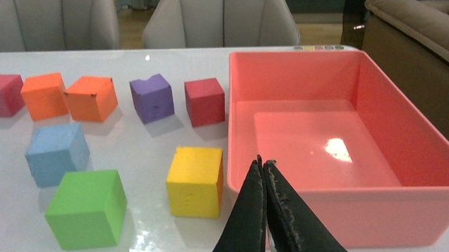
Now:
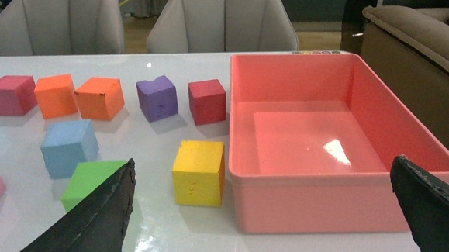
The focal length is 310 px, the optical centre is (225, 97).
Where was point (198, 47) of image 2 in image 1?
[195, 42]
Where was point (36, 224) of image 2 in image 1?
[19, 239]
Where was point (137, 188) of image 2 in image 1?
[130, 197]
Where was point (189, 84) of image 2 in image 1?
[186, 84]
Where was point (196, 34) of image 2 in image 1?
[194, 28]
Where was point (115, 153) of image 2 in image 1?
[106, 159]
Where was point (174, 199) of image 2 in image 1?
[169, 210]
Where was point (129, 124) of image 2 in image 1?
[122, 126]
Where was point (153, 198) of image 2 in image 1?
[146, 209]
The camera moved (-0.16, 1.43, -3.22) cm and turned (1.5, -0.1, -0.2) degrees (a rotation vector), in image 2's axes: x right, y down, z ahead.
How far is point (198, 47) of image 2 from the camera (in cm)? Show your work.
Same point in image 1: (195, 42)
Lens distortion: small
Without the rotation = (195, 42) rotated by (-1.5, 0.1, 0.2) degrees = (196, 50)
Parallax in y = 50 - 47 = 3 px, too small to triangulate
Depth by eye ~ 110.5 cm
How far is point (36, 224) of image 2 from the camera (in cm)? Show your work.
Same point in image 1: (19, 239)
Lens distortion: small
Without the rotation = (19, 239) rotated by (-1.5, 0.1, 0.2) degrees = (17, 248)
Parallax in y = 248 - 224 = 24 px
Pixels from centre = 248 - 97 = 151 px
Depth = (focal length * move down - pixels from centre * move ahead) / parallax = (310 * 1.43 - 151 * (-3.22)) / 24 = (443.3 - (-486.22)) / 24 = 929.52 / 24 = 38.7 cm
